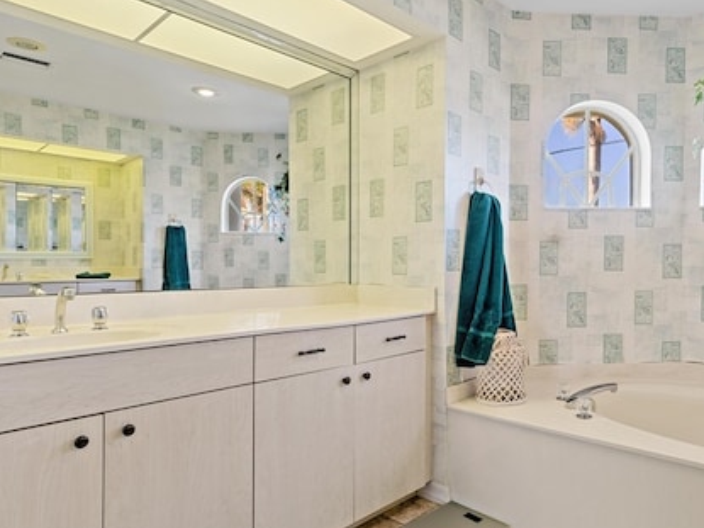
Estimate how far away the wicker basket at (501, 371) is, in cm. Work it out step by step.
Opposite edges: (501, 329), (501, 405)
True span: about 34.9 cm
Apparent span = 405 - 329 = 76 px
Focal length: about 490 px
Distance = focal length * true span / apparent span = 490 * 34.9 / 76 = 225.0 cm
